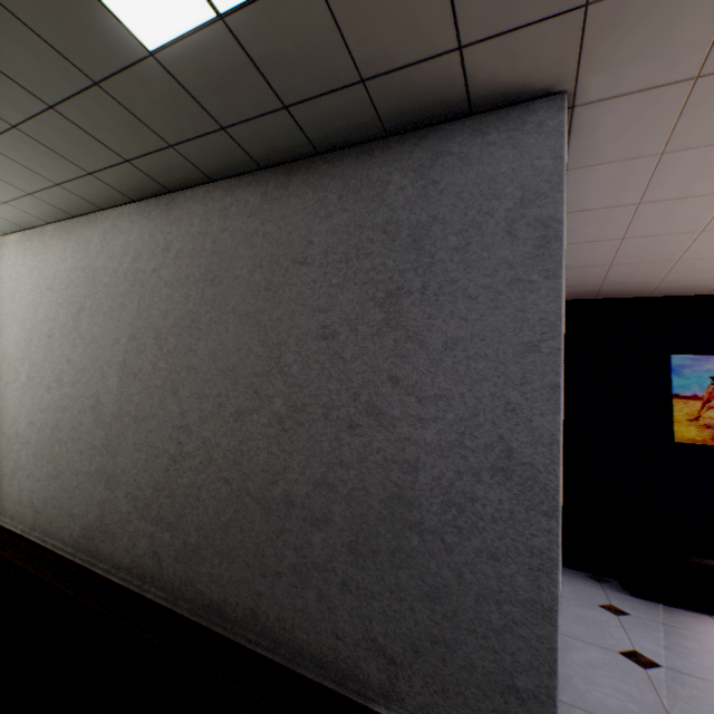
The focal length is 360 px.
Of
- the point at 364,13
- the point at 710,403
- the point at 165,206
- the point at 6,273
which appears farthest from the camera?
the point at 6,273

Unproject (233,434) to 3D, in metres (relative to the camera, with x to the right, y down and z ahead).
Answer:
(-0.78, 0.49, 2.25)

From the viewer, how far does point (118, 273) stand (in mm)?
3195

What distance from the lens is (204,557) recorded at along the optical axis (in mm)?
2146

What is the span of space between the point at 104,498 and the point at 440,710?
99.7 inches

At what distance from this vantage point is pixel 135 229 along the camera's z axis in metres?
3.24

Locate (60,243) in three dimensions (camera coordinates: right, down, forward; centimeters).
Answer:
(-314, -120, 379)

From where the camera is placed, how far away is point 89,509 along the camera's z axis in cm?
268

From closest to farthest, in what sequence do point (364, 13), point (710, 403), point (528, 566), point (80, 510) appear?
point (528, 566) → point (364, 13) → point (80, 510) → point (710, 403)

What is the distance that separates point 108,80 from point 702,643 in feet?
17.5

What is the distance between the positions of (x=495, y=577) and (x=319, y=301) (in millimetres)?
1656

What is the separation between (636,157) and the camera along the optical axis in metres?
2.17

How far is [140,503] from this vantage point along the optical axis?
2471 mm

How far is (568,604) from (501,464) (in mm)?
2287

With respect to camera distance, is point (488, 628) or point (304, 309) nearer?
point (488, 628)

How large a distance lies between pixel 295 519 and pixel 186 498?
840mm

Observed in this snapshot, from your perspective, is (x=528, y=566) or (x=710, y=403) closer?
(x=528, y=566)

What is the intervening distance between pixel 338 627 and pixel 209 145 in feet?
9.96

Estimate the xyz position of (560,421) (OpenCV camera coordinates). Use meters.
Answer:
(0.87, 0.27, 1.53)

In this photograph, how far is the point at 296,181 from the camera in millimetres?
2502

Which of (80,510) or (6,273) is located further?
(6,273)

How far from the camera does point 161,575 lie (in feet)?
7.41

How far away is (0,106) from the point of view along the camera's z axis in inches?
93.0
